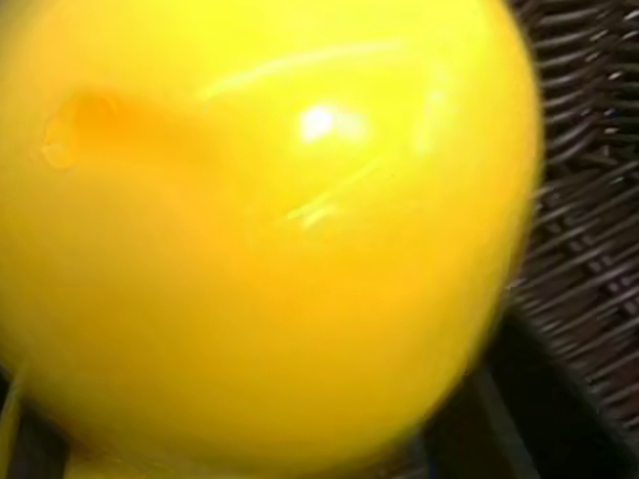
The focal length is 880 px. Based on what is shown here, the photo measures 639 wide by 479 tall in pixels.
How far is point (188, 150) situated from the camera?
2.83 inches

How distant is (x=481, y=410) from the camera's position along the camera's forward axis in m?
0.102

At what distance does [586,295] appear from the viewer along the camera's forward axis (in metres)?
0.202

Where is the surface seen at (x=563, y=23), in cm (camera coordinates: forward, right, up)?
(17.8, 4.5, 4.1)

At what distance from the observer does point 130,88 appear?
73 millimetres

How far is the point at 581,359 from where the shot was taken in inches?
7.69

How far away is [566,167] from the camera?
0.711 feet

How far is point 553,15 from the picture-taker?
17.5cm

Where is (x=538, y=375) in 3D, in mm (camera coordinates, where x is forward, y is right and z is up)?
(109, 25, -16)

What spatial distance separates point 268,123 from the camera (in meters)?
0.072

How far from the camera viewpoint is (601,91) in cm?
20.4
